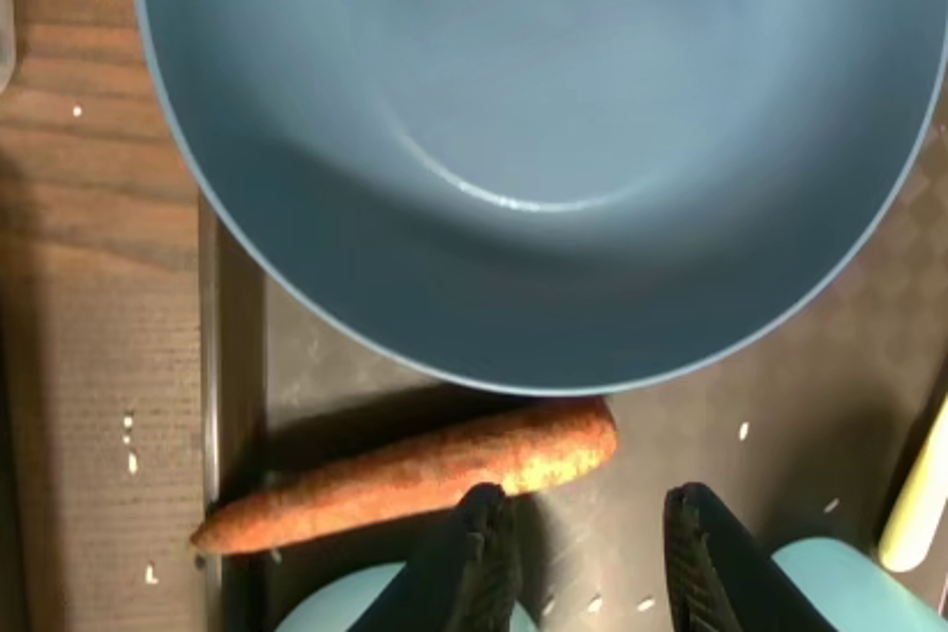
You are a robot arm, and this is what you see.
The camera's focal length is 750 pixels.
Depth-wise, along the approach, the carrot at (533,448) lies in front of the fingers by 0.11 m.
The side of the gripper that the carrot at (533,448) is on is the left.
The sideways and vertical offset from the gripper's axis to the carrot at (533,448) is 0.01 m left and 0.08 m down.
